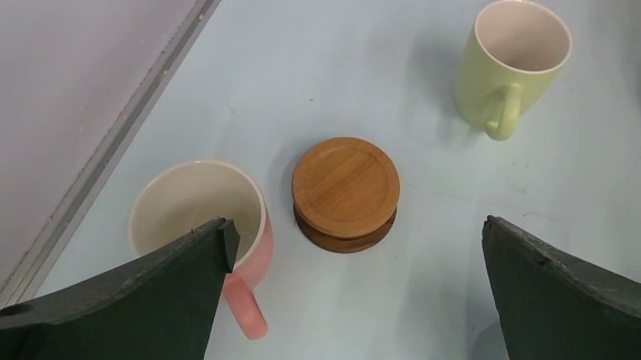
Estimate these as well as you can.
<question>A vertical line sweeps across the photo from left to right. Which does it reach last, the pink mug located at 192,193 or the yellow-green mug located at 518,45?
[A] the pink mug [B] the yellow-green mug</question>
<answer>[B]</answer>
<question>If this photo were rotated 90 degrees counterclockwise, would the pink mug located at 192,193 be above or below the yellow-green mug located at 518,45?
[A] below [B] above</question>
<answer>[A]</answer>
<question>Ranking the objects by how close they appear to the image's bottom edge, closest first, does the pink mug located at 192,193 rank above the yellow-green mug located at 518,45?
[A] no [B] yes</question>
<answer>[B]</answer>
